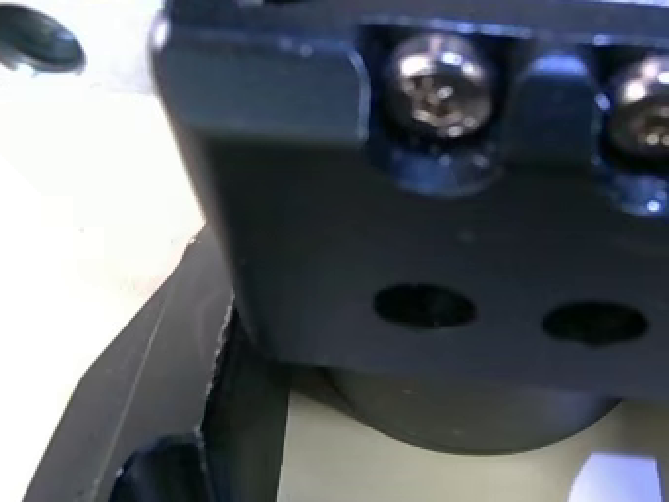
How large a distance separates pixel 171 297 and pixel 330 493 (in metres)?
0.030

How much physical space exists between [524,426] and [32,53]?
5.9 cm

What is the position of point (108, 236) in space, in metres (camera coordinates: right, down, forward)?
(-0.029, -0.002, 0.105)

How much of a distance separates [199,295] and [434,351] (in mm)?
24

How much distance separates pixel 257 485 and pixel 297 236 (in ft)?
0.103

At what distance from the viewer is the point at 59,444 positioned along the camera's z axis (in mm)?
65

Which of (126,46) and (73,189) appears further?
(73,189)

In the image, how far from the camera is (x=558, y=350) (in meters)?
0.058

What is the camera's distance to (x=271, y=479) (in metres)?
0.079

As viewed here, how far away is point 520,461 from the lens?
0.089 metres

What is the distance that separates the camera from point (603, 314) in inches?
2.19

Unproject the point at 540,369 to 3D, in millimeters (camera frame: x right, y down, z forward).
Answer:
(16, 9, 61)

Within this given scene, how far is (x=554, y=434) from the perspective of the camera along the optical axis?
8.7cm

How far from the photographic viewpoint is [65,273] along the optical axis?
0.103 meters

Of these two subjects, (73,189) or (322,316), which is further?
(73,189)

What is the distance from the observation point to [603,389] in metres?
0.062

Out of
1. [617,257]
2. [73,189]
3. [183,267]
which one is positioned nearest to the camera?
[617,257]

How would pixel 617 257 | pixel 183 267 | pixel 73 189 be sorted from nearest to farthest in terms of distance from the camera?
pixel 617 257, pixel 183 267, pixel 73 189

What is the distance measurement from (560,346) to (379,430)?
0.037m

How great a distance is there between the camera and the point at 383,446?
9.1cm

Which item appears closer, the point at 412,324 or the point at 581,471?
the point at 412,324

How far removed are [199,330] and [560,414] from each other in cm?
4.0

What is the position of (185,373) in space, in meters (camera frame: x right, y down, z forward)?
(-0.012, 0.010, 0.067)
